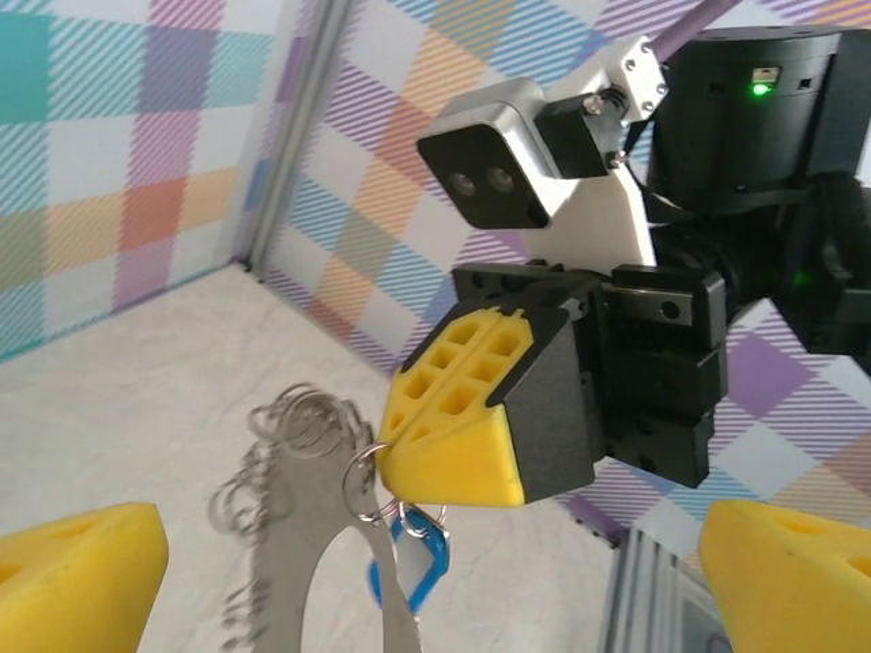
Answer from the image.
- Horizontal and vertical move so the jaws point at the green light at [758, 90] in cm?
- 11.3cm right, then 6.6cm up
